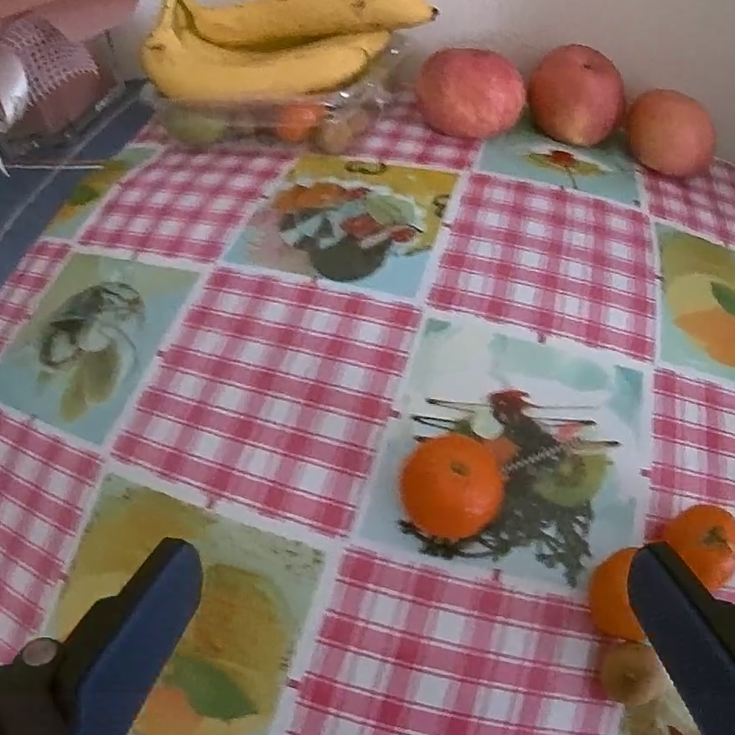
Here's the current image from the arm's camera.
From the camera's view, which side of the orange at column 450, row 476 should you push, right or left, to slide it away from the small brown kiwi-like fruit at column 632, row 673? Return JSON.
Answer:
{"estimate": "right"}
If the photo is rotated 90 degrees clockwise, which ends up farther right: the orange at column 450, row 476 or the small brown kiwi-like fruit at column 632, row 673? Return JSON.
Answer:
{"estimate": "the orange"}
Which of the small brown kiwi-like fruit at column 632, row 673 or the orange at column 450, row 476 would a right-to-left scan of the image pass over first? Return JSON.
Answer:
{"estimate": "the small brown kiwi-like fruit"}
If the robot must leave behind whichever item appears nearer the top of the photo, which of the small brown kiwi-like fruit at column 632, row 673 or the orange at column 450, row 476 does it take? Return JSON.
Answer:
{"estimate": "the small brown kiwi-like fruit"}
